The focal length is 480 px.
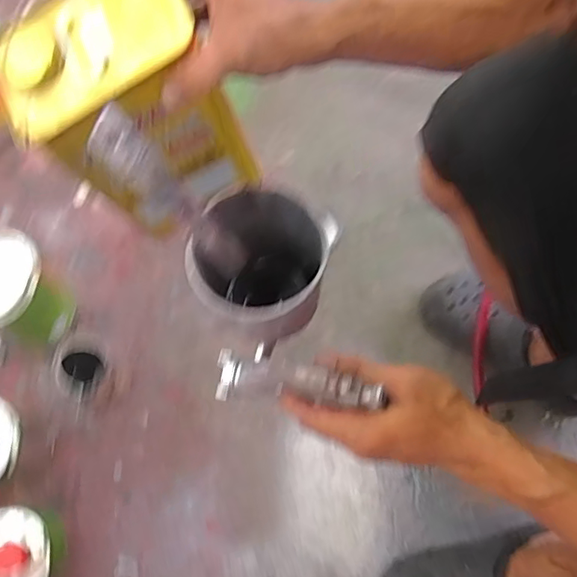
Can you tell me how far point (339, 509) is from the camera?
621mm

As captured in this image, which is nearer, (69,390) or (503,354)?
(69,390)

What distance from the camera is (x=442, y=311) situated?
0.696m

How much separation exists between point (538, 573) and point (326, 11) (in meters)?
0.590

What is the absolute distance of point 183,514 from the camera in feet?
1.944

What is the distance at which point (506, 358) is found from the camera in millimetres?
654

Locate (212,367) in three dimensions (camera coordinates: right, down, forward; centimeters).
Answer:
(-11.2, 12.0, 68.7)

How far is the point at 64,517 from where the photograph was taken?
577mm

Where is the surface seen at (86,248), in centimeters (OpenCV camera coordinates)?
(-31.2, -5.7, 73.5)

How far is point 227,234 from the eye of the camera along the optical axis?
0.313m

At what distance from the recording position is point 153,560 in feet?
1.842

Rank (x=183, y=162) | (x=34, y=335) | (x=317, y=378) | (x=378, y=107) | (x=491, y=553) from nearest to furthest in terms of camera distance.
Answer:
(x=317, y=378)
(x=183, y=162)
(x=491, y=553)
(x=34, y=335)
(x=378, y=107)

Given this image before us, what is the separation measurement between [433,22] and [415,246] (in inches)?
14.32

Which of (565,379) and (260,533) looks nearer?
(565,379)

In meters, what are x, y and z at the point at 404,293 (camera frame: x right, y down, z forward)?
(0.170, 0.017, 0.752)

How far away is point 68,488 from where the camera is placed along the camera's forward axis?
0.599m

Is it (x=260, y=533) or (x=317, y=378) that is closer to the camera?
(x=317, y=378)

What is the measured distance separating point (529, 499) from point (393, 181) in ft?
1.825

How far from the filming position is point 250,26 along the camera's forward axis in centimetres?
42.1

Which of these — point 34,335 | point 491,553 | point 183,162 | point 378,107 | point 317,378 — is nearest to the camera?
point 317,378

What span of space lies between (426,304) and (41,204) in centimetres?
60.1

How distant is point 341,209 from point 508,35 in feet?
1.132

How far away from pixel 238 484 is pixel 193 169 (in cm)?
40.2
